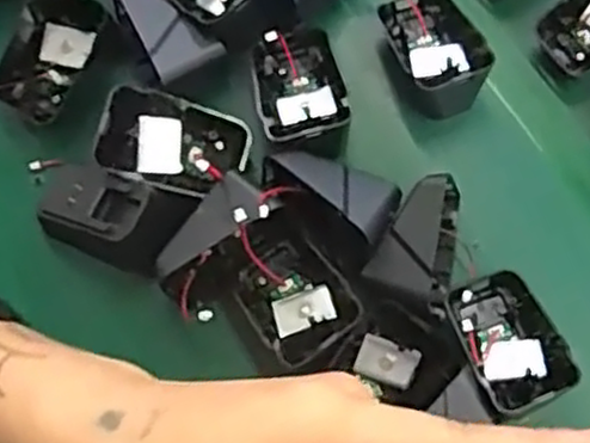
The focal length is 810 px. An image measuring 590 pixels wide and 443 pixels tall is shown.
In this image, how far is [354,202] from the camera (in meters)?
0.387

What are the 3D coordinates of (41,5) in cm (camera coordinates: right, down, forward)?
(-12.9, -11.3, 44.7)

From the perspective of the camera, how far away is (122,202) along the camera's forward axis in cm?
41.3

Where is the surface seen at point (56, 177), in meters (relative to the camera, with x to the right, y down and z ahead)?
(-0.120, -0.023, 0.446)

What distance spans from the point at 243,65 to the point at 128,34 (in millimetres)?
63

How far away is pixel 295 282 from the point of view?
0.408 meters

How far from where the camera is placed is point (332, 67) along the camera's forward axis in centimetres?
42.7

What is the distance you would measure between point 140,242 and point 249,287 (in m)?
0.061

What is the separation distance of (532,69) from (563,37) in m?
0.026

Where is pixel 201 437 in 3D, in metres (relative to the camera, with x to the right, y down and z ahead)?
(-0.025, 0.061, 0.241)

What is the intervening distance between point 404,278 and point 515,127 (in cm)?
12.0

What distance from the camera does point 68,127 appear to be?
1.459 feet

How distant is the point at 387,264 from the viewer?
38.4cm

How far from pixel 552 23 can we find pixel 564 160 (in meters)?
0.078

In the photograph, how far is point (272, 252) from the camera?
1.375 ft

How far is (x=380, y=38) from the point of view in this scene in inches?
17.61

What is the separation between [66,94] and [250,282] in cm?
13.9

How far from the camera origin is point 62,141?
1.462ft
